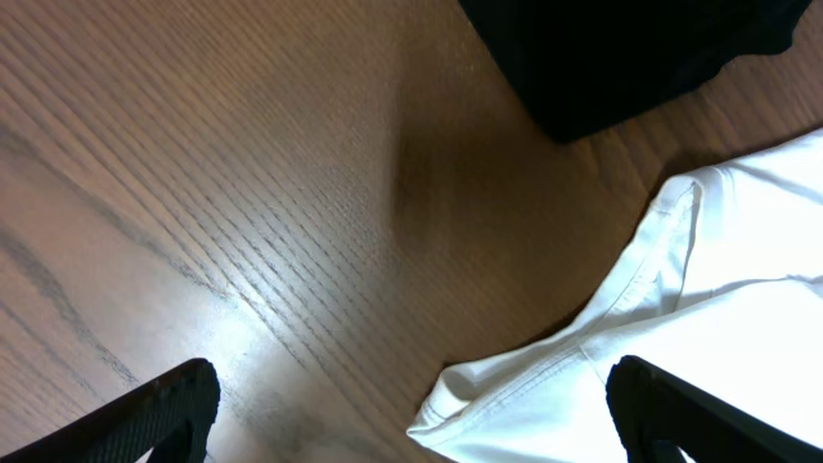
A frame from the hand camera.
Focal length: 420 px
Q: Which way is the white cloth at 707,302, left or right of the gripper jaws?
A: Right.
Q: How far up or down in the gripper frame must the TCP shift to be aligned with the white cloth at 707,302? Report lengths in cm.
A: Down 5.8 centimetres.
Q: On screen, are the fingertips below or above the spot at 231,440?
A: Above.
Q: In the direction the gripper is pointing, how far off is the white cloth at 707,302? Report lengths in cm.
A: 11.0 centimetres.
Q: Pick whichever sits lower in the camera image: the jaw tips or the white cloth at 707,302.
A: The jaw tips.
